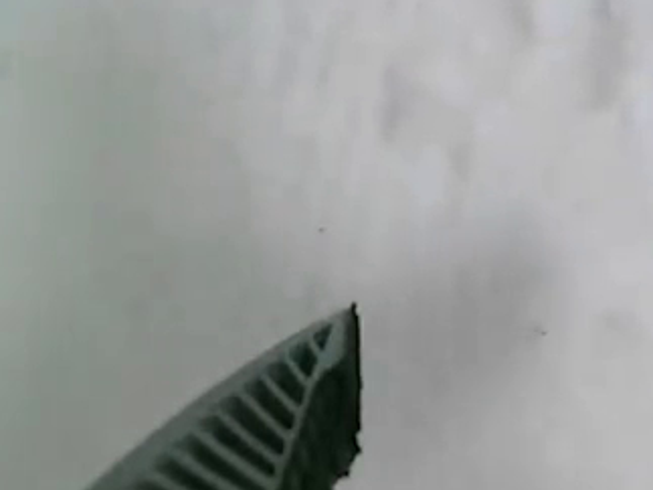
Operator: I'm trying to tell which is farther from the camera, the spot at (79, 114) or the spot at (277, 403).
Robot: It's the spot at (79, 114).
Operator: Tell me the distance from the camera to the spot at (118, 3).
Robot: It's 183 mm away.
Operator: What's the depth to the spot at (203, 1)?
Robot: About 178 mm.
Operator: At what distance from the camera does the spot at (395, 128) appear?
Robot: It's 163 mm away.
Operator: What's the camera's distance to the spot at (197, 160)?
Robot: Close to 175 mm.
Operator: depth from camera for the spot at (116, 302)
Robot: Close to 176 mm.
Operator: Between the spot at (203, 1) and the spot at (277, 403), what's the distance?
Robot: ~97 mm
Operator: How far is the spot at (197, 160) from the spot at (395, 128)?
Robot: I'd say 39 mm.
